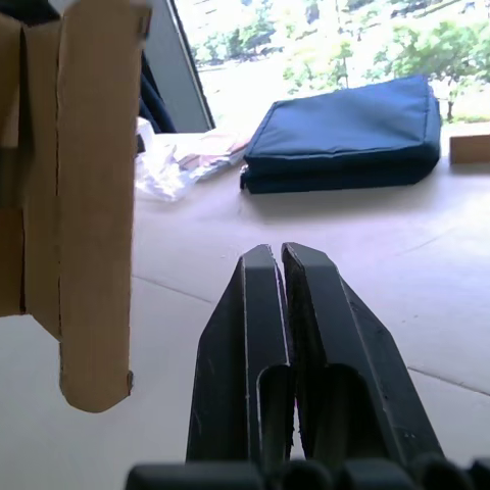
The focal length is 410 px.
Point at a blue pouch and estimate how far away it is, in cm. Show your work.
Location: (346, 138)
Edges: (250, 141), (440, 128)
Apparent size = √((440 − 250)² + (141 − 128)²) = 190 px
Actual size ≈ 21.0 cm
Depth = focal length × actual size / apparent size = 410 × 21.0 / 190 = 45.3 cm
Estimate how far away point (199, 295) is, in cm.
39.5
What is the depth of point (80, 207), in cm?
7.9
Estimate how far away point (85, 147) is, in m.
0.078
